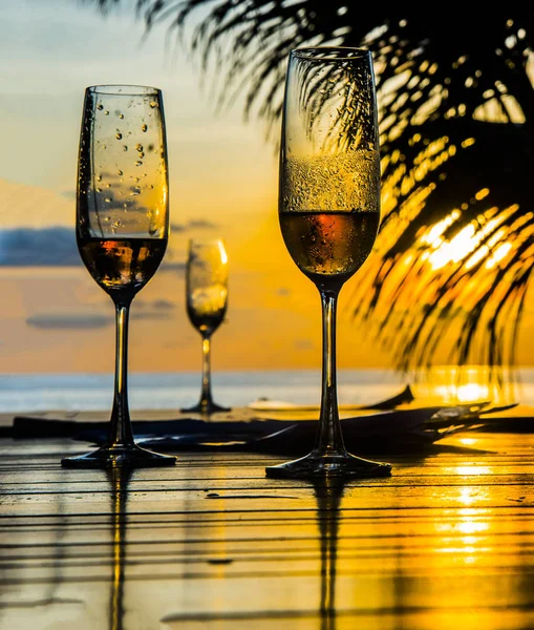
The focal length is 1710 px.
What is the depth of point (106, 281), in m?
0.992
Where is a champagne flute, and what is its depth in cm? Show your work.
Location: (328, 214)
Opposite edges: (328, 473), (332, 47)
Apparent size = √((332 - 328)² + (473 - 47)²) = 426 px
Actual size ≈ 22.7 cm
Depth = focal length · actual size / apparent size = 1710 · 22.7 / 426 = 91.1 cm
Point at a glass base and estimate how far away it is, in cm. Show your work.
Location: (328, 467)
Opposite edges: (265, 468), (390, 466)
Apparent size = √((390 - 265)² + (468 - 466)²) = 125 px
Actual size ≈ 6.4 cm
Depth = focal length · actual size / apparent size = 1710 · 6.4 / 125 = 87.6 cm
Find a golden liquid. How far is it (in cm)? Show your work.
Location: (329, 243)
Opposite edges: (285, 244), (374, 242)
Apparent size = √((374 - 285)² + (244 - 242)²) = 89 px
Actual size ≈ 4.7 cm
Depth = focal length · actual size / apparent size = 1710 · 4.7 / 89 = 90.3 cm
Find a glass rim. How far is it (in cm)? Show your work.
Location: (330, 53)
Opposite edges: (291, 53), (370, 53)
Apparent size = 370 - 291 = 79 px
Actual size ≈ 4.3 cm
Depth = focal length · actual size / apparent size = 1710 · 4.3 / 79 = 93.1 cm
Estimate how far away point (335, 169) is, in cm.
90.5
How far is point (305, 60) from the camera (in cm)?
92.2
